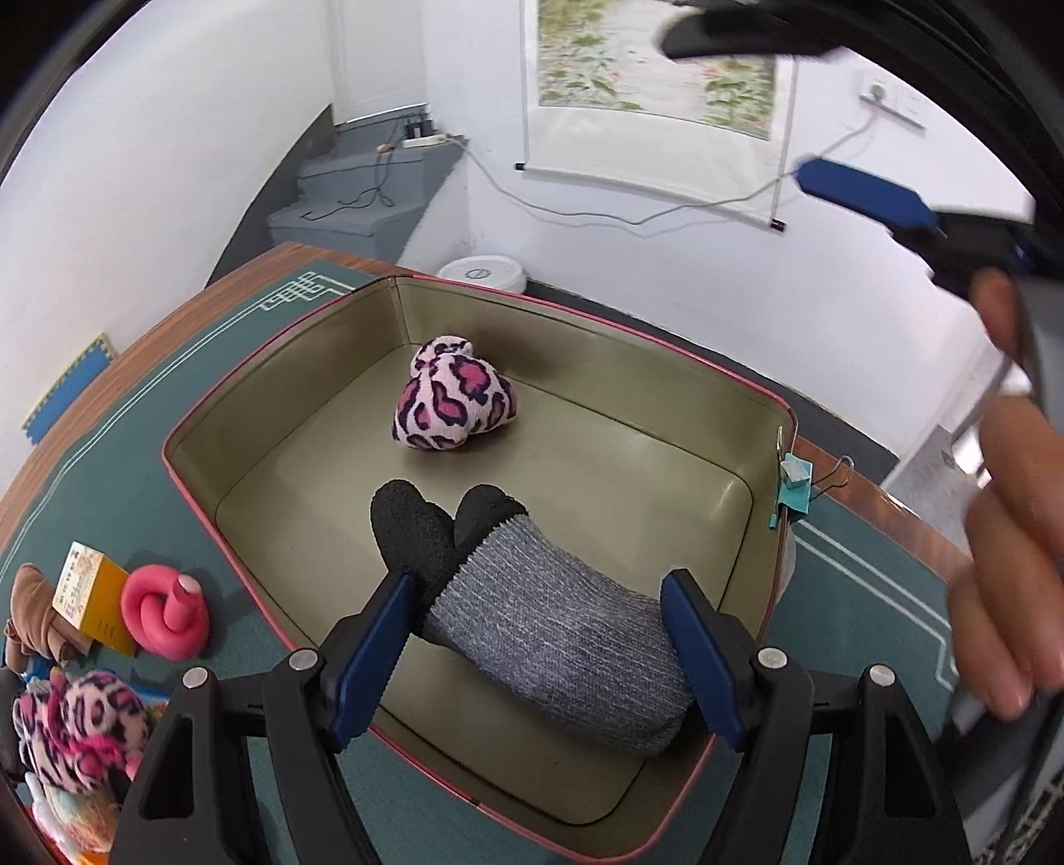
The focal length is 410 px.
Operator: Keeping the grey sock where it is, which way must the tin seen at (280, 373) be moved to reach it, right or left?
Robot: Right
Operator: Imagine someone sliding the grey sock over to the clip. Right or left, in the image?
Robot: Right
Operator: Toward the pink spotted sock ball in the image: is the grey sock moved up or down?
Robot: Up
